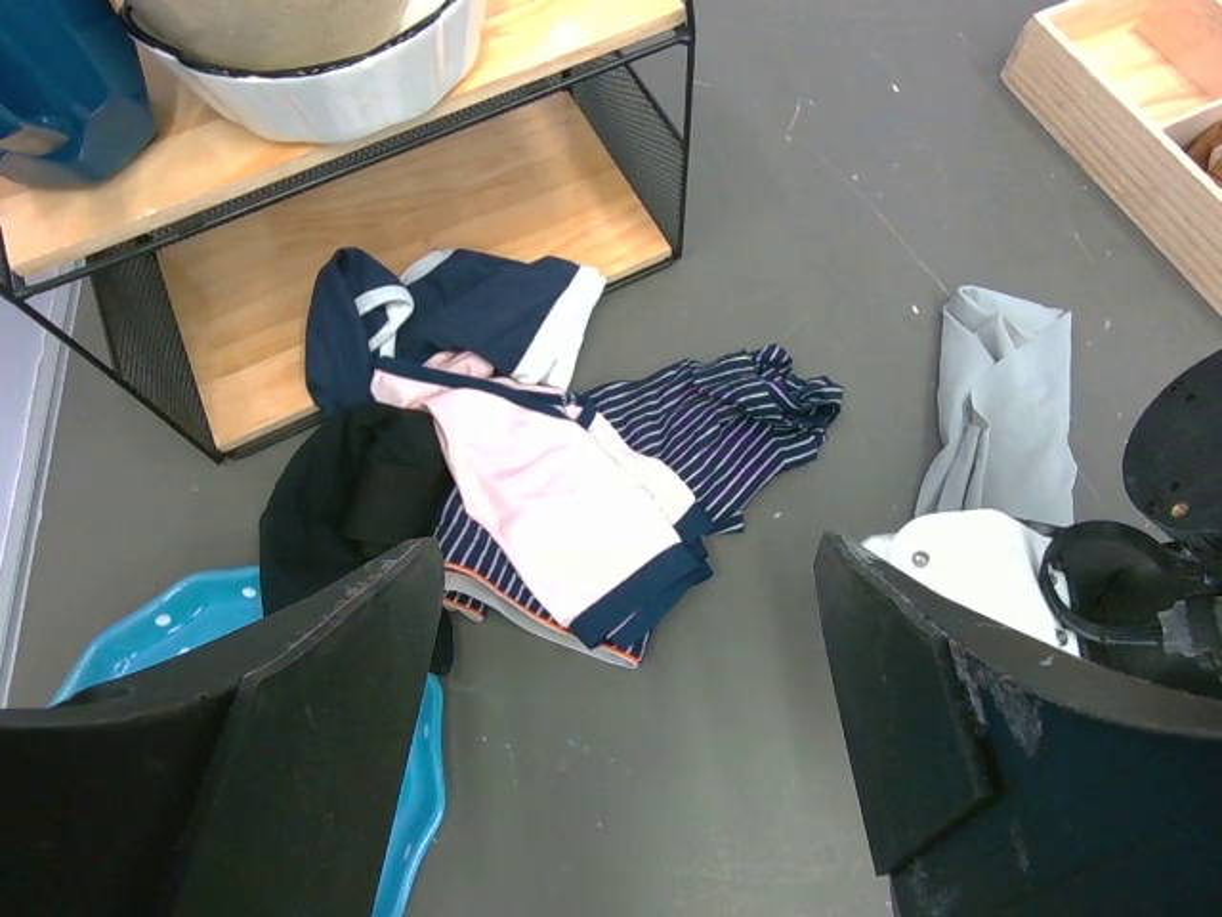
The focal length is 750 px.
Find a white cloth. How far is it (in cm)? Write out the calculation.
Position in the image: (1003, 373)
Opposite edges: (938, 400), (1067, 411)
Size in pixels = √((1067 - 938)² + (411 - 400)²) = 129 px
Real size ≈ 6.8 cm
Distance from the camera = focal length · real size / size in pixels = 750 · 6.8 / 129 = 39.5 cm
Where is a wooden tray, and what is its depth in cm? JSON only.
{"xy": [1114, 100], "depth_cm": 44.9}
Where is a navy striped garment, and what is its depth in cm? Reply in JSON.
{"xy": [732, 421], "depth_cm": 39.8}
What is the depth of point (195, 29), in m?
0.238
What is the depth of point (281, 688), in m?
0.083
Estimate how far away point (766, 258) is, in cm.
46.5
